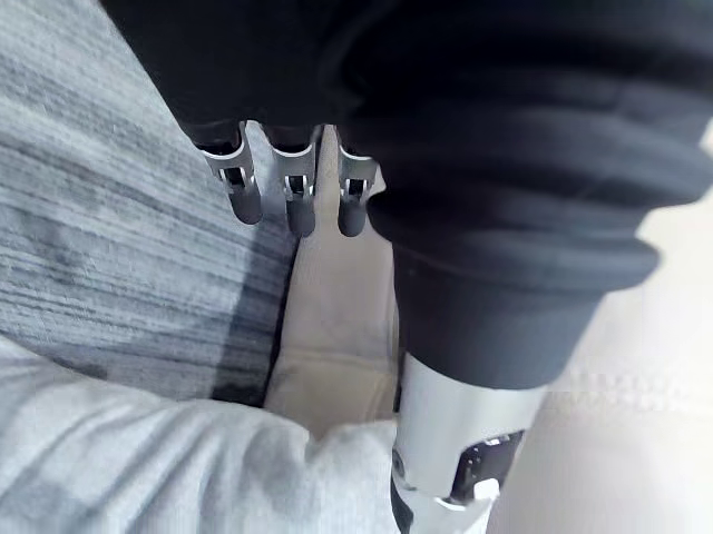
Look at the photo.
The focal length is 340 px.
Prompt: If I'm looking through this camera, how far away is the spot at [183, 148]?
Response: 28.7 cm

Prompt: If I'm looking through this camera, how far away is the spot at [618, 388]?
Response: 16.5 cm

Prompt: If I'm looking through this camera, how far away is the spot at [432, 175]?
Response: 6.3 cm

